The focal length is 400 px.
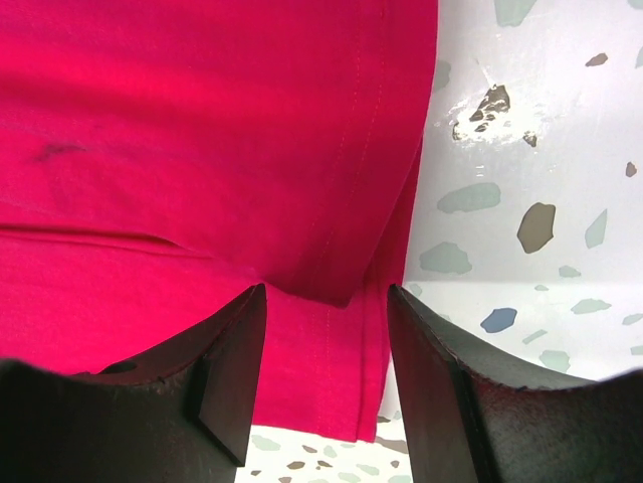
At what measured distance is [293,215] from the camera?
0.144 m

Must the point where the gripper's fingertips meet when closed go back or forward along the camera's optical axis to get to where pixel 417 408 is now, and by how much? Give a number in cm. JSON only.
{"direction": "back", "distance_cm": 4.9}

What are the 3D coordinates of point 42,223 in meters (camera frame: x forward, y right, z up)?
(0.156, -0.114, 0.010)

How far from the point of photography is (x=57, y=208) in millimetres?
149

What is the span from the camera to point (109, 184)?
0.143 metres

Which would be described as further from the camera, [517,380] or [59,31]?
[59,31]

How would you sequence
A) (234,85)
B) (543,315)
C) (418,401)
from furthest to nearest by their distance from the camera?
1. (543,315)
2. (234,85)
3. (418,401)

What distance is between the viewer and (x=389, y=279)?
155mm

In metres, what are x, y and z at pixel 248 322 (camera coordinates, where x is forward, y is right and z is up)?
(0.117, -0.024, -0.022)

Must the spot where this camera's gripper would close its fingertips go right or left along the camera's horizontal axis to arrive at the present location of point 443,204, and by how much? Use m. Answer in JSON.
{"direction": "right", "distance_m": 0.042}

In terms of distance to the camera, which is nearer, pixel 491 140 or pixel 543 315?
pixel 491 140

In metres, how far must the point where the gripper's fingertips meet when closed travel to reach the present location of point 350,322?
0.028

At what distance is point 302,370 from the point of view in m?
0.190

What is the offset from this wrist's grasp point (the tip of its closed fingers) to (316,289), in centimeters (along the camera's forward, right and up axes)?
(1.1, -0.4, 0.1)

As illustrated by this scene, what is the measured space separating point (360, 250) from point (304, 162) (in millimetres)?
38

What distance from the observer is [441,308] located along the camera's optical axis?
16.6cm

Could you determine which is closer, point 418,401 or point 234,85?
point 418,401

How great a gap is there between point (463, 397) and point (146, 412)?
4.9 centimetres

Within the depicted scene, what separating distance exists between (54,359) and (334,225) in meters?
0.167

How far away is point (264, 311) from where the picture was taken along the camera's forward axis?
0.143 meters

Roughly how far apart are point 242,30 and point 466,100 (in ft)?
0.225

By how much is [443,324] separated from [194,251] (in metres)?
0.100

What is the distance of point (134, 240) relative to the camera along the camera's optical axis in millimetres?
158

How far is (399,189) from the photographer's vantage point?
0.439 feet

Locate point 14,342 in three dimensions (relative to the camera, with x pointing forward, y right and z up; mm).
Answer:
(193, -156, -47)

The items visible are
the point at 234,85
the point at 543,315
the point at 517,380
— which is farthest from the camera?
the point at 543,315

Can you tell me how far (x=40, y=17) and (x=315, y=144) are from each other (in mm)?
88
